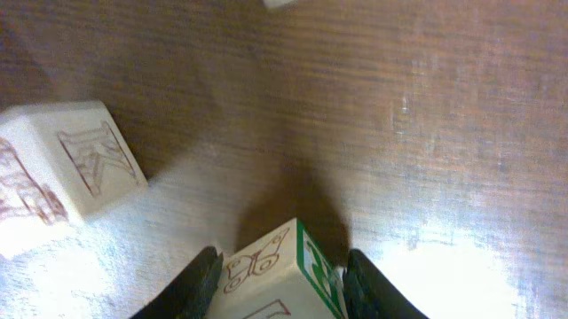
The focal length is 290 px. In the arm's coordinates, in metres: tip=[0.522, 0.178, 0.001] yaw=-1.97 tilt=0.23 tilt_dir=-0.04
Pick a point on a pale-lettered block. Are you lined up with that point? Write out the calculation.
Pale-lettered block: at (67, 164)
Where the gripper would land: (280, 264)
Error right in the picture ≈ -0.053 m
Error up in the picture ≈ 0.037 m
Picture right, in the arm's axes = (cos(yaw), sin(yaw)) = (cos(-1.97), sin(-1.97)) = (-0.389, -0.921)
Picture up, in the arm's axes = (-sin(yaw), cos(yaw)) = (0.921, -0.389)
Move = error right * picture right + error up * picture up = -0.053 * (-0.389, -0.921) + 0.037 * (0.921, -0.389) = (0.055, 0.034) m
Goal = tip + move = (0.522, 0.178) + (0.055, 0.034) = (0.577, 0.212) m
Distance to move = sqrt(0.055^2 + 0.034^2) = 0.065 m
Lined up (within 0.02 m)? 0.065 >= 0.02, so no
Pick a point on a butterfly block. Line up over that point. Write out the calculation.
Butterfly block: at (267, 260)
Where the gripper would land: (280, 264)
Error right in the picture ≈ -0.003 m
Error up in the picture ≈ 0.009 m
Picture right, in the arm's axes = (cos(yaw), sin(yaw)) = (cos(-1.97), sin(-1.97)) = (-0.389, -0.921)
Picture up, in the arm's axes = (-sin(yaw), cos(yaw)) = (0.921, -0.389)
Move = error right * picture right + error up * picture up = -0.003 * (-0.389, -0.921) + 0.009 * (0.921, -0.389) = (0.009, -0.001) m
Goal = tip + move = (0.522, 0.178) + (0.009, -0.001) = (0.531, 0.177) m
Distance to move = sqrt(0.009^2 + (-0.001)^2) = 0.009 m
Lined up already (within 0.02 m)? 0.009 < 0.02, so yes
